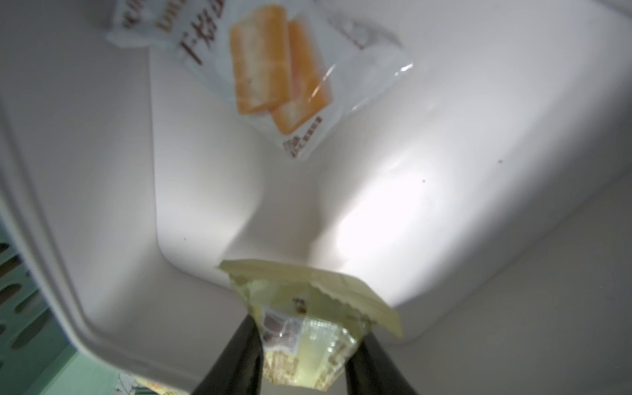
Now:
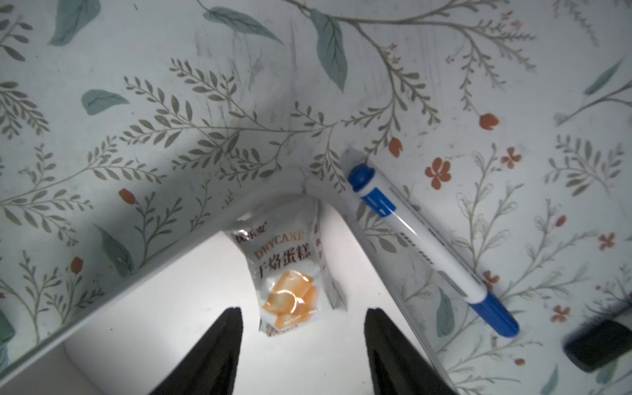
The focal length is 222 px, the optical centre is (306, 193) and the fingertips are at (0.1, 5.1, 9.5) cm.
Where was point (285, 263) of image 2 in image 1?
[217, 14]
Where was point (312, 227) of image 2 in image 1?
out of view
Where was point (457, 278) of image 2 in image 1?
out of view
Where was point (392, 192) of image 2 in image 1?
out of view
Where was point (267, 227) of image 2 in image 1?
out of view
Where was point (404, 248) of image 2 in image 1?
out of view
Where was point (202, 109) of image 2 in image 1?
out of view
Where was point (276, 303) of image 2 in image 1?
[255, 93]
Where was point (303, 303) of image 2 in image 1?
[297, 66]
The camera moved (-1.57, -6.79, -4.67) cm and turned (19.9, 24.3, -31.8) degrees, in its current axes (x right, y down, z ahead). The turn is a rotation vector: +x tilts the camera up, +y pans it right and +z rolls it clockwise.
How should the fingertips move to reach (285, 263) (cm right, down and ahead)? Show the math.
In image 1: (217, 14)
Lens distortion: small
Without the rotation = (217, 14) rotated by (-19.9, -24.3, 31.8) degrees = (217, 56)
Parallax in y = 56 - 263 = -207 px
Pixels from centre = 56 - 193 = -137 px
Depth = (focal length * move down - pixels from centre * move ahead) / parallax = (222 * (-6.79) - (-137) * (-4.67)) / (-207) = (-1507.38 - 639.79) / (-207) = -2147.17 / (-207) = 10.4 cm
Right of the camera: about -1.0 cm
Down from the camera: about 3.0 cm
From the fingertips = (right, down, depth) - fingertips = (-1.0, 3.0, 10.4) - (0.1, 5.1, 9.5) = (-1.1, -2.1, 0.9) cm
Between the fingers? no
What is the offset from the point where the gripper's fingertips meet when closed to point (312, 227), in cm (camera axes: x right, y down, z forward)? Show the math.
In image 1: out of view, so can't triangulate
Depth: about 11.0 cm
Right of the camera = (x - centre x) * depth / focal length = (312 - 306) * 11.0 / 222 = 0.3 cm
Down from the camera = (y - centre y) * depth / focal length = (227 - 193) * 11.0 / 222 = 1.7 cm
From the fingertips = (right, down, depth) - fingertips = (0.3, 1.7, 11.0) - (0.1, 5.1, 9.5) = (0.2, -3.4, 1.5) cm
Between the fingers? no
